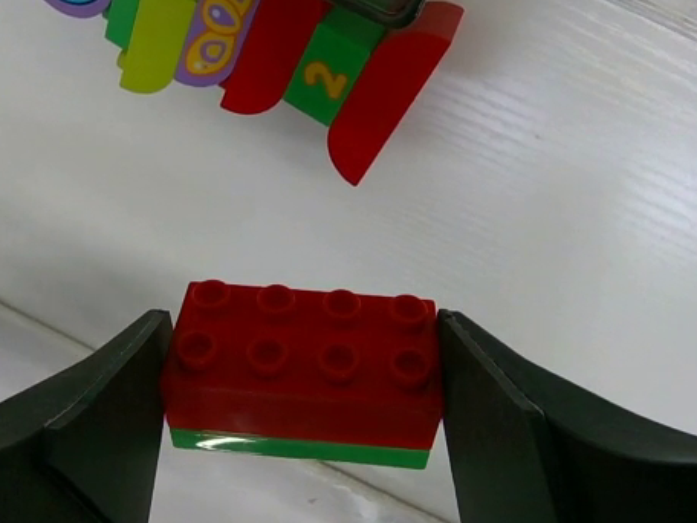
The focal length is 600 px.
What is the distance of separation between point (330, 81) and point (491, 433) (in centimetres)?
12.9

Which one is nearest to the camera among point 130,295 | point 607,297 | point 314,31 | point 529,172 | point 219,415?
point 219,415

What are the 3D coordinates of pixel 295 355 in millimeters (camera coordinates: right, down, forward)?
(-12, 21, 138)

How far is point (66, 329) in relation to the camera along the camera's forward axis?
392mm

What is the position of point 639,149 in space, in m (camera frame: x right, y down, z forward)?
(0.101, -0.039, 0.212)

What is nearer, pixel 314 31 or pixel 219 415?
pixel 219 415

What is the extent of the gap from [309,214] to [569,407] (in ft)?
0.65

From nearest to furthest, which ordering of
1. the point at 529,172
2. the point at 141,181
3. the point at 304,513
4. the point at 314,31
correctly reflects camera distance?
the point at 314,31
the point at 529,172
the point at 141,181
the point at 304,513

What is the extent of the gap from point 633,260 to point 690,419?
9.8cm

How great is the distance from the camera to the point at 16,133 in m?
0.29

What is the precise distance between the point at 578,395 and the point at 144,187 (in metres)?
0.24

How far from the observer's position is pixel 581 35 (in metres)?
0.19

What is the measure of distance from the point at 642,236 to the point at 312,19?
0.15 meters

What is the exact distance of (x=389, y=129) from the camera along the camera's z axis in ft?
0.65

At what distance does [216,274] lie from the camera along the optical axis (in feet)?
1.03

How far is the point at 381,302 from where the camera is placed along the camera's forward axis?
14.7 cm

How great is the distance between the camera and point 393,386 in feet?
0.45

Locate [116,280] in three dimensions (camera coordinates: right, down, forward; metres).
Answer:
(-0.135, 0.011, 0.343)

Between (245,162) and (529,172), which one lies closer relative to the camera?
(529,172)

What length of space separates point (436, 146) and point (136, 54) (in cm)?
11.6

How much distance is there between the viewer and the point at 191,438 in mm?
146

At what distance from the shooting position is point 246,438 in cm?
14.5

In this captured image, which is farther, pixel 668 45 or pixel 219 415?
pixel 668 45
